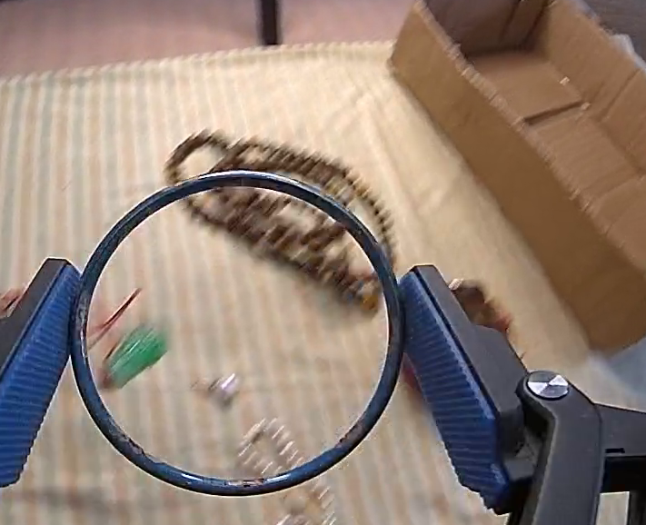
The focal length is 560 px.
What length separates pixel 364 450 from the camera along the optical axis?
0.240m

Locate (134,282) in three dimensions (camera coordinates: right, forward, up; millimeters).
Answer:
(-87, 253, -11)

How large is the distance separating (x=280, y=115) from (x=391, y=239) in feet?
0.342

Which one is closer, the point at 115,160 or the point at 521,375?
the point at 521,375

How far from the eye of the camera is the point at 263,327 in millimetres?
259

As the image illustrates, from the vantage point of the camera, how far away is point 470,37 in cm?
40.2

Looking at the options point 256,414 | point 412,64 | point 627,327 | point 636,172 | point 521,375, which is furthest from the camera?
point 636,172

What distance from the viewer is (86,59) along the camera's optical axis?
32.6cm

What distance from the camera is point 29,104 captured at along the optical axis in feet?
0.947

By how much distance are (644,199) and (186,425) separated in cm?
34.4

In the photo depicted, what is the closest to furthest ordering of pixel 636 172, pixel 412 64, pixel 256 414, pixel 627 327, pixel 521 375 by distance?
pixel 521 375 < pixel 256 414 < pixel 627 327 < pixel 412 64 < pixel 636 172

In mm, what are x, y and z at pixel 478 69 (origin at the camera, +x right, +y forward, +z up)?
(124, 404, 142)

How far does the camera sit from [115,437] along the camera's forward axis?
10.5 centimetres

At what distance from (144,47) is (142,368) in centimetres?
22.6

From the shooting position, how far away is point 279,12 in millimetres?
377

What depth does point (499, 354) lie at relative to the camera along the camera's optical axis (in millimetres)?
94

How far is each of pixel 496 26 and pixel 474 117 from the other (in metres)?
0.148

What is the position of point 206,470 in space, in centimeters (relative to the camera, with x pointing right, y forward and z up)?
(-4.4, 21.8, -8.8)

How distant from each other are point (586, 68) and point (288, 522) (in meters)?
0.392

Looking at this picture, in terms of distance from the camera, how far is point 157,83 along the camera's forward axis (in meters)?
0.323

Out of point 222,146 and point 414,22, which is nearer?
point 222,146

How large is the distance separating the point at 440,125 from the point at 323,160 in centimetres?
8.8

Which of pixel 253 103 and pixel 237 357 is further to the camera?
pixel 253 103
